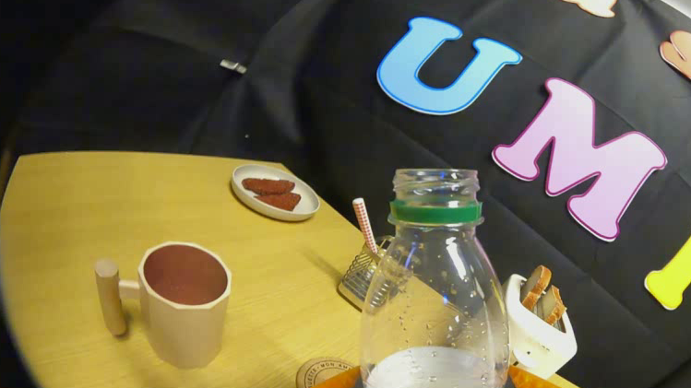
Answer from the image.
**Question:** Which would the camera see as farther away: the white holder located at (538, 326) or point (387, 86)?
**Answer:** point (387, 86)

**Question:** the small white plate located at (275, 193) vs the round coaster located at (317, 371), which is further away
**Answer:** the small white plate

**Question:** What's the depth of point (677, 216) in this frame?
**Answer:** 36.4 centimetres

